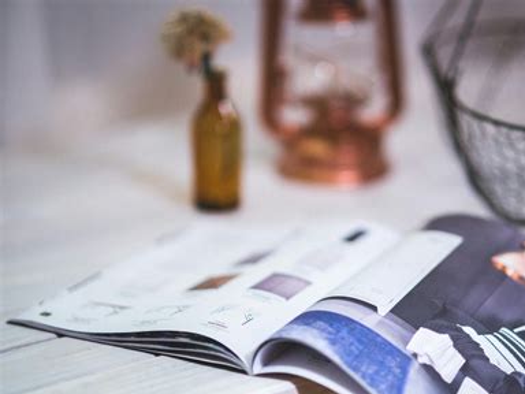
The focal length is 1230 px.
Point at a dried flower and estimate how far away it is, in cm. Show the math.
Pixel: (193, 36)
Edge pixels: (163, 43), (227, 28)
Apparent span = sqrt((227 - 163)^2 + (43 - 28)^2) = 66 px
True span ≈ 5.5 cm
Depth = focal length * true span / apparent span = 1230 * 5.5 / 66 = 102.5 cm
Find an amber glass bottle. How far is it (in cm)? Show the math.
Pixel: (216, 147)
Edge pixels: (207, 58), (218, 209)
Apparent span = sqrt((218 - 207)^2 + (209 - 58)^2) = 151 px
True span ≈ 13.0 cm
Depth = focal length * true span / apparent span = 1230 * 13.0 / 151 = 105.9 cm
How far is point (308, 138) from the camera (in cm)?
114.5
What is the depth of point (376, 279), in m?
0.846
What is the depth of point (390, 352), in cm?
78.6
